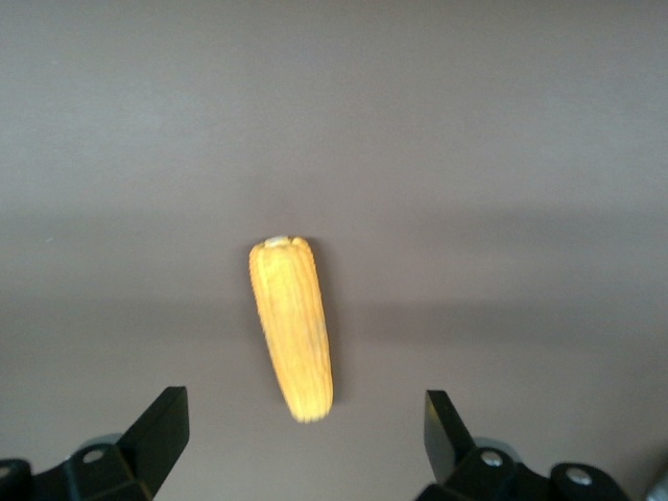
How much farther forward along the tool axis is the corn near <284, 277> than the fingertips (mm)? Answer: 145 mm.
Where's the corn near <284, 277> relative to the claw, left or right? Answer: Left.
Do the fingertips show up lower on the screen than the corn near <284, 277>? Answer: Yes.
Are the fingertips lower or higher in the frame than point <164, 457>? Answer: Higher.
